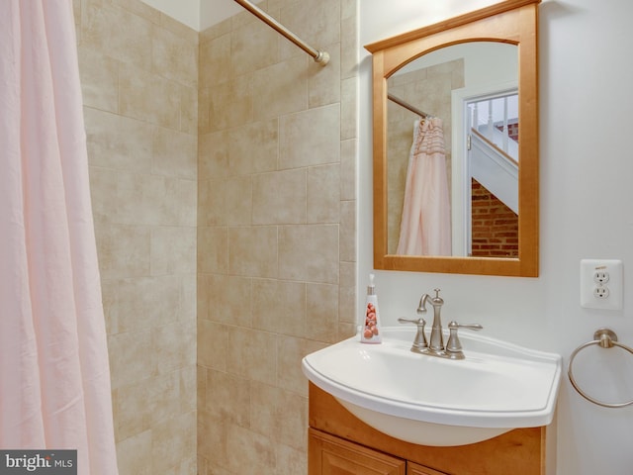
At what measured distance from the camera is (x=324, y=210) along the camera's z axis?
1552mm

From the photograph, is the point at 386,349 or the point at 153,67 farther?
the point at 153,67

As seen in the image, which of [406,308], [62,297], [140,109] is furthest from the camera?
[140,109]

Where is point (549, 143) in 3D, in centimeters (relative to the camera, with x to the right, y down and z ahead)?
(67, -27, 111)

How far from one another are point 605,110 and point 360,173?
75 cm

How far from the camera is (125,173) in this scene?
1729 millimetres

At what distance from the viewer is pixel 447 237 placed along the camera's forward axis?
1.28 m

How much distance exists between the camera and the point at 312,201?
1.59 metres

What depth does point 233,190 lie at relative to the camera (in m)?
1.87

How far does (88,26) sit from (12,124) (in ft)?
4.20

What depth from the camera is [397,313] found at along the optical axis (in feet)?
4.51

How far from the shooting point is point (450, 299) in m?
1.27

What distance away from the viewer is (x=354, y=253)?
4.83 ft

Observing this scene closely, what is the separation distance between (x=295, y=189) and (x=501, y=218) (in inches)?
32.1

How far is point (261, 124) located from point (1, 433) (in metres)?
1.44

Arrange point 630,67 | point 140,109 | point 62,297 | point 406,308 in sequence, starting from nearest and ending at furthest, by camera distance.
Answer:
1. point 62,297
2. point 630,67
3. point 406,308
4. point 140,109

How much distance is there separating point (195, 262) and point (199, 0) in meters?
1.37

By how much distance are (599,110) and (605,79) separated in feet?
0.27

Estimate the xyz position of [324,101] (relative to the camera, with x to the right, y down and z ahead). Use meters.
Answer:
(0.03, -0.55, 1.55)

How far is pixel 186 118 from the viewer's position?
1986 mm

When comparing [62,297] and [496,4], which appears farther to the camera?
[496,4]

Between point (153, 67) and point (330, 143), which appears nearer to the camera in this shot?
point (330, 143)

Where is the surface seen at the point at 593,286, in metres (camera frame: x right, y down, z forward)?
(0.75, 0.13, 1.04)
